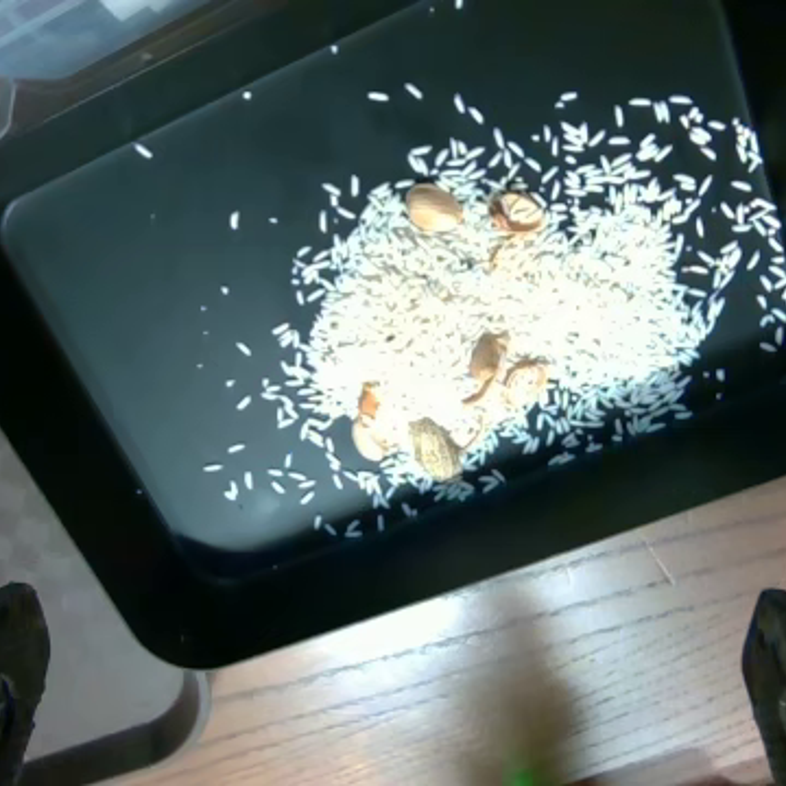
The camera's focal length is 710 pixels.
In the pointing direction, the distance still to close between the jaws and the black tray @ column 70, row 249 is 17 cm.
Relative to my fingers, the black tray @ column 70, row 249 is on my left.
